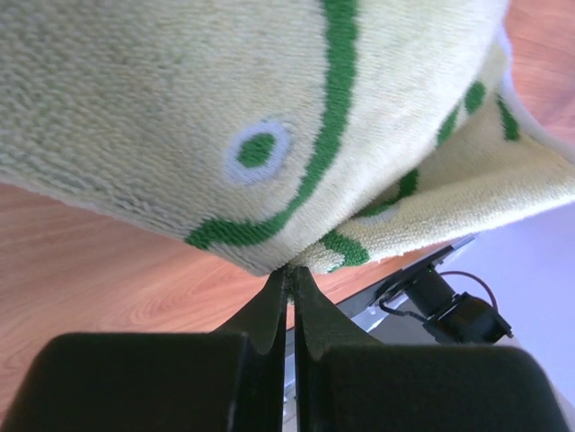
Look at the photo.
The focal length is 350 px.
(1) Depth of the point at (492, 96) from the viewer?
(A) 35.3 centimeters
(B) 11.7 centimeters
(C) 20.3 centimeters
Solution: B
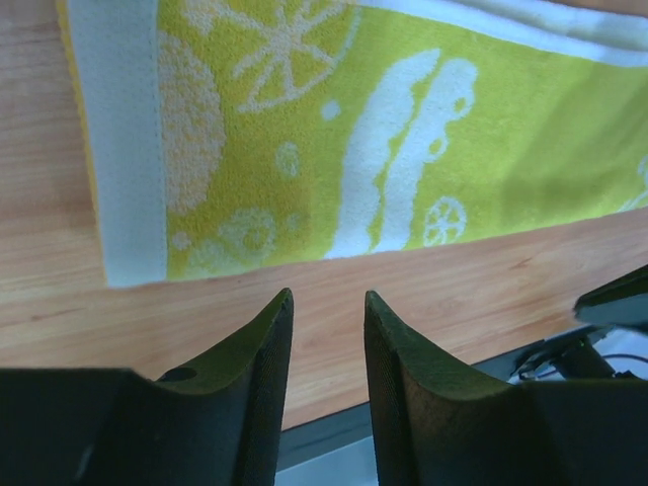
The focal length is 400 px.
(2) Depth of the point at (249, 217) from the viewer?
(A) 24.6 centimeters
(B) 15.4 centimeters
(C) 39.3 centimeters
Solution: B
